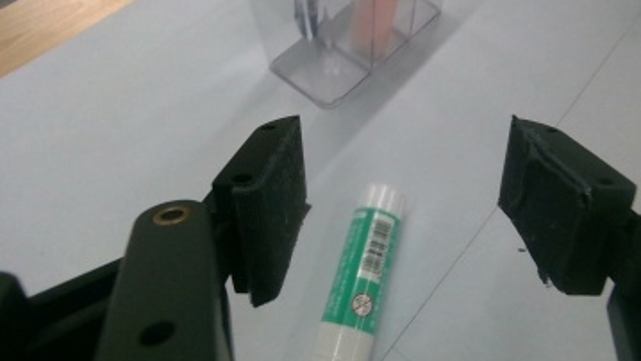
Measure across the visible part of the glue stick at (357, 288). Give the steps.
Physical size ≈ 2.4 cm
Endpoints: (334, 281), (383, 296)
Apparent size = sqrt((383 - 334)^2 + (296 - 281)^2) = 51 px
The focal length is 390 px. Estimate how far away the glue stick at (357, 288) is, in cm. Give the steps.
Distance = focal length * physical size / apparent size = 390 * 2.4 / 51 = 18.4 cm
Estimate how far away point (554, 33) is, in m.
0.285
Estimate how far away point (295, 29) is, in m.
0.202
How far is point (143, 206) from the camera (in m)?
0.215
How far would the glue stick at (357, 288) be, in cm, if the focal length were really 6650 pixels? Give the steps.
Distance = focal length * physical size / apparent size = 6650 * 2.4 / 51 = 312.9 cm
